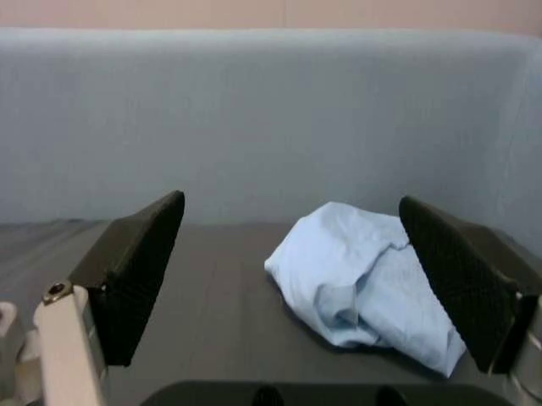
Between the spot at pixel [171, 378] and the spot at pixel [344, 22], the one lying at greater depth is the spot at pixel [344, 22].
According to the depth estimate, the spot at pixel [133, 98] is 68.9 cm from the camera.
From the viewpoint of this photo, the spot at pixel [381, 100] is 68.1 cm away.
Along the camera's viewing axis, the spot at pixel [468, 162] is 72.0 cm out.
